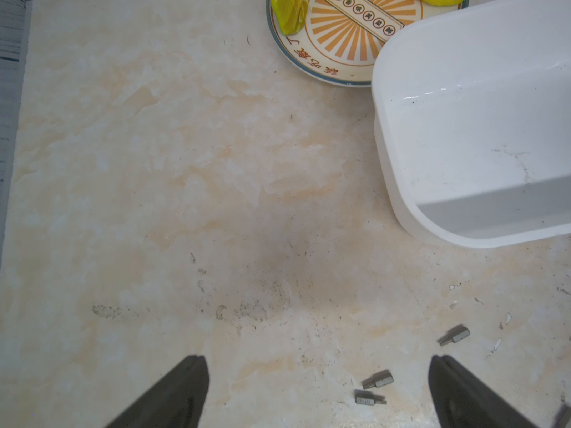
Which way should I jog the tool to line it up with the plate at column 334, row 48, left or right?
right

Tell me the along-axis distance from the gripper's tips to the plate.
0.236 metres

